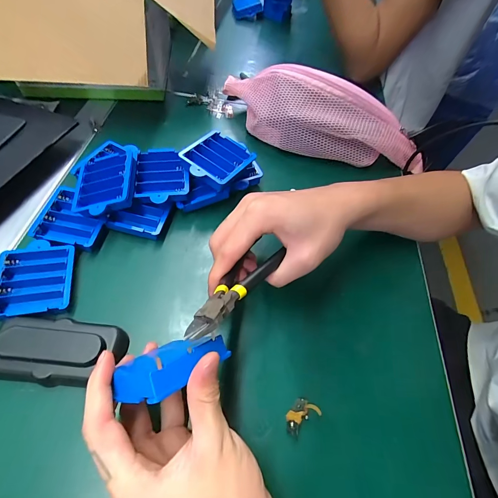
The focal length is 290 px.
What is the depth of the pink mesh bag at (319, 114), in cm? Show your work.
Edge pixels: (223, 91), (414, 143)
Real size ≈ 27.3 cm
Size in the image = √((414 - 223)² + (143 - 91)²) = 198 px
Depth = focal length × real size / size in the image = 290 × 27.3 / 198 = 40.0 cm
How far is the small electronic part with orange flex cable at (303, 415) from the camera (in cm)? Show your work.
Edge pixels: (287, 432), (317, 406)
Real size ≈ 3.3 cm
Size in the image = √((317 - 287)² + (432 - 406)²) = 40 px
Depth = focal length × real size / size in the image = 290 × 3.3 / 40 = 23.9 cm
